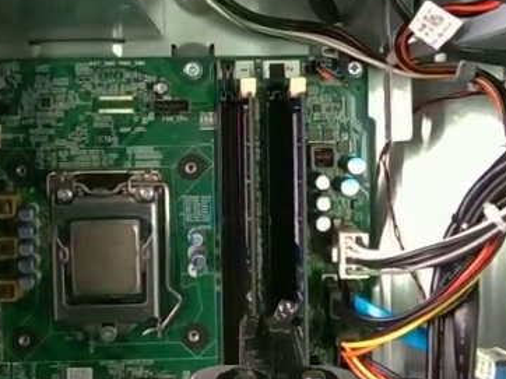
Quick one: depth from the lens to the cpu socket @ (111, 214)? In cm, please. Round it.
about 24 centimetres

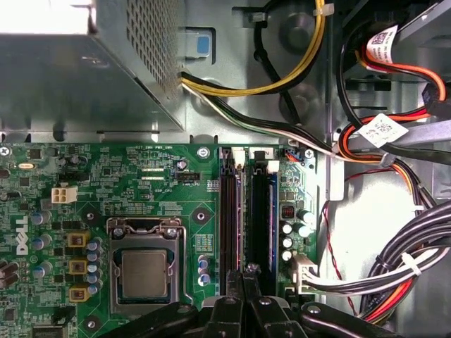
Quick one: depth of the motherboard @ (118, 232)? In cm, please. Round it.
about 19 centimetres

